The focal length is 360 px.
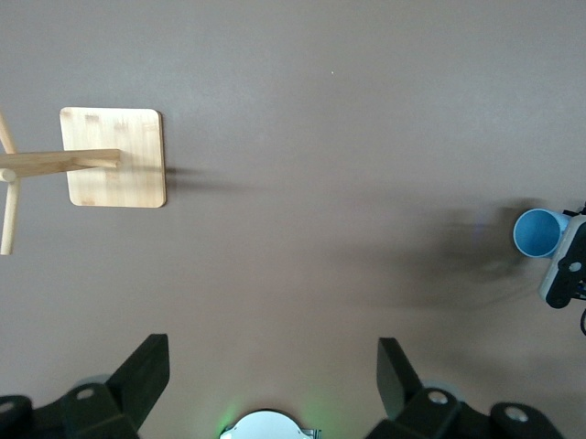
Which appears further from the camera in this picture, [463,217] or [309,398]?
[309,398]

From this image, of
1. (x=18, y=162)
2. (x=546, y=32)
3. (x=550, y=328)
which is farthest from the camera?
(x=550, y=328)

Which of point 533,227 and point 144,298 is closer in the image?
point 533,227

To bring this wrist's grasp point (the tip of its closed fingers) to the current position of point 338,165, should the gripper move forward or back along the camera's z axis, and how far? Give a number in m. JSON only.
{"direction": "forward", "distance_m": 0.427}

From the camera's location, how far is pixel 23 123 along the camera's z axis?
1.896 ft

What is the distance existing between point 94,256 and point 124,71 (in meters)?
0.321

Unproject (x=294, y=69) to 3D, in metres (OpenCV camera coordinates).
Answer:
(-0.002, -0.242, 0.558)

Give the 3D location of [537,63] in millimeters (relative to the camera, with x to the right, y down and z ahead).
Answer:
(381, -252, 554)

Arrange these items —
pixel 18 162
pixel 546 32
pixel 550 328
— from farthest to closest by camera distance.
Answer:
1. pixel 550 328
2. pixel 546 32
3. pixel 18 162

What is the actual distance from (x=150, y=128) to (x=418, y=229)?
47.9 cm

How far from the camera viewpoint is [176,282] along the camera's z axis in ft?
2.100

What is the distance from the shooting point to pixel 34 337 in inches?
26.26

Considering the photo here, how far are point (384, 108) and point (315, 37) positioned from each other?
0.153m

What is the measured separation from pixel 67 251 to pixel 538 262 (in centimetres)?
84.2

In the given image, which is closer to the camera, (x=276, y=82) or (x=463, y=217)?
(x=276, y=82)

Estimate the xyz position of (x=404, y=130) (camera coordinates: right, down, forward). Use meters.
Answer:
(0.177, -0.152, 0.578)

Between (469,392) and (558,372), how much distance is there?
17.1 centimetres

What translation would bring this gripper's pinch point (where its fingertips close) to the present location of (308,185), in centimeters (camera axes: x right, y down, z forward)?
(3.1, -12.7, 43.5)

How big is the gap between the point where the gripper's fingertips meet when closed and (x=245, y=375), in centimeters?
57.4

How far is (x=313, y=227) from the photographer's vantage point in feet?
2.019

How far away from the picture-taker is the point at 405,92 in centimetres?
56.5

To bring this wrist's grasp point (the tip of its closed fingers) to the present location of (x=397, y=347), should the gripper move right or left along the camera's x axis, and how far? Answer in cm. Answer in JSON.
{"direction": "right", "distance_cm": 5.1}

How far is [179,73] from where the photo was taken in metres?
0.560

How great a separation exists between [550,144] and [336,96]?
1.196ft

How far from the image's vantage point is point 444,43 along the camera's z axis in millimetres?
548

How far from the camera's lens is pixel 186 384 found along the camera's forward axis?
2.258 feet

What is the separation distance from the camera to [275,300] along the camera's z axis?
0.647 m
